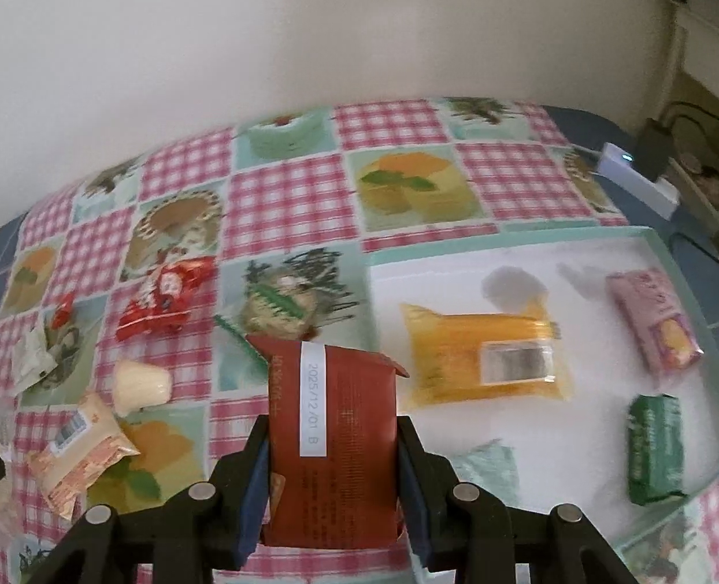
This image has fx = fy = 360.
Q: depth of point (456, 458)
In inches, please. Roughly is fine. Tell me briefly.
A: Point (456, 458) is at a depth of 7 in.
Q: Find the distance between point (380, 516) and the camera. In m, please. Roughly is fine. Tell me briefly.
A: The camera sees point (380, 516) at a depth of 0.08 m.
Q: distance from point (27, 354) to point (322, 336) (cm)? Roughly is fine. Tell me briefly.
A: The distance from point (27, 354) to point (322, 336) is 30 cm.
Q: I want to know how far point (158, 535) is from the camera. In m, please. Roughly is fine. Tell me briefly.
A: The distance from the camera to point (158, 535) is 0.05 m.
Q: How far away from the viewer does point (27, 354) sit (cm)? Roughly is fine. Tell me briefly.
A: Along the camera's viewing axis, point (27, 354) is 23 cm out.
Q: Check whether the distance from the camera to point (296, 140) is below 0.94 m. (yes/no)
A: Yes
